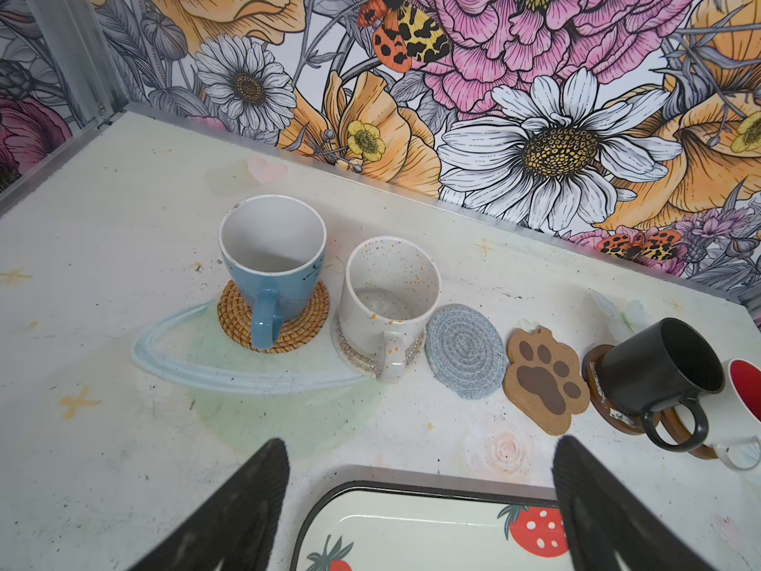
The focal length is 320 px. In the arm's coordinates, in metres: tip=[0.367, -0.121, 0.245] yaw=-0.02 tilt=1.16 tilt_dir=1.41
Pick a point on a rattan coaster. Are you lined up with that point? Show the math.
Rattan coaster: at (304, 321)
Spot straight below the gripper: (335, 516)
Offset right in the image: about -0.057 m
Offset up in the image: about 0.159 m
Image right, in the arm's axes = (cos(yaw), sin(yaw)) = (cos(-0.02), sin(-0.02)) = (1.000, -0.020)
Image up, in the arm's axes = (-sin(yaw), cos(yaw)) = (0.020, 1.000)
Move = offset right * image right + offset up * image up = -0.057 * (1.000, -0.020) + 0.159 * (0.020, 1.000) = (-0.054, 0.160) m
Target = tip + move = (0.367, -0.121) + (-0.054, 0.160) = (0.313, 0.039) m
Length of the move = sqrt((-0.054)^2 + 0.160^2) = 0.169 m
Lined up (within 0.02 m)? 0.169 >= 0.02, so no
